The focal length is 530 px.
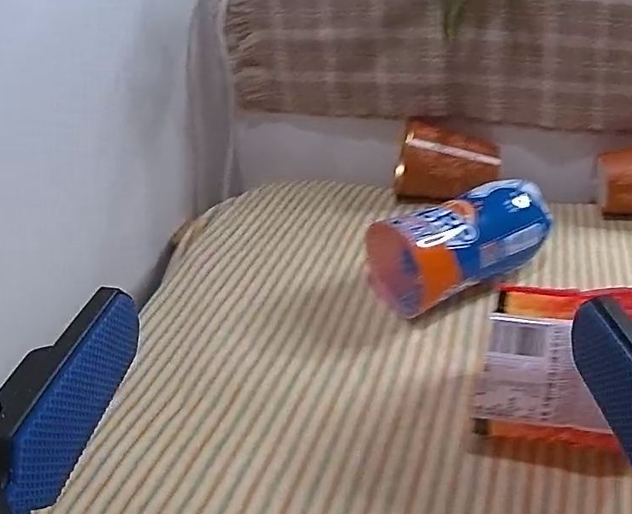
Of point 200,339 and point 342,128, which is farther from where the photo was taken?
point 342,128

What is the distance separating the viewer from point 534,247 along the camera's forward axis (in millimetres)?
338

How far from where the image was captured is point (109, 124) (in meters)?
0.37

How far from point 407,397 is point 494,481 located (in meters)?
0.07

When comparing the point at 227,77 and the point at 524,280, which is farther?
the point at 227,77

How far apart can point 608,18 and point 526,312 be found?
0.29m

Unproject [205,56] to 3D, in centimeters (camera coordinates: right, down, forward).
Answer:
(-10.7, -18.6, 46.3)

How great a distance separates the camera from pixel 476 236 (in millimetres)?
318

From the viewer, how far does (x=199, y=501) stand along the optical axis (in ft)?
0.77

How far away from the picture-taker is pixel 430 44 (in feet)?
1.34

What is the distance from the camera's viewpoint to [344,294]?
14.10 inches

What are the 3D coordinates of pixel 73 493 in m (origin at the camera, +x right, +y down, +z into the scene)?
(-0.124, 0.128, 0.233)

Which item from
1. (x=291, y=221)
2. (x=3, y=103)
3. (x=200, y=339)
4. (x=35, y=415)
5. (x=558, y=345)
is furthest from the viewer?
(x=291, y=221)

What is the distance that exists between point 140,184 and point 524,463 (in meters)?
0.35

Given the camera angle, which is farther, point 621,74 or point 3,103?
point 621,74

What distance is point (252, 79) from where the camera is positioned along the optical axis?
474 millimetres

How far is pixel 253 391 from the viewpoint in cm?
29.4

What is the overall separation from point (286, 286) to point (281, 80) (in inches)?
8.16

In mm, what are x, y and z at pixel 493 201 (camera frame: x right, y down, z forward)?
(116, -34, 330)

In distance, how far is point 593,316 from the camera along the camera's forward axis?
3.81 inches

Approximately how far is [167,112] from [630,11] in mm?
410

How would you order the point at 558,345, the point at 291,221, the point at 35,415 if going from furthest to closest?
1. the point at 291,221
2. the point at 558,345
3. the point at 35,415

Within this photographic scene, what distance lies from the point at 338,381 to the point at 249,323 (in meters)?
0.08
